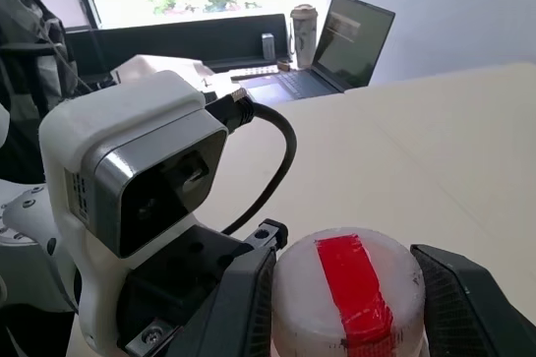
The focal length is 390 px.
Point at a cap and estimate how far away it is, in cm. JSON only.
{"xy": [345, 321], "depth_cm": 8.1}
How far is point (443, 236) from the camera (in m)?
0.38
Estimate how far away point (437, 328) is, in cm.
8.4
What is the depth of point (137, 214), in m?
0.11
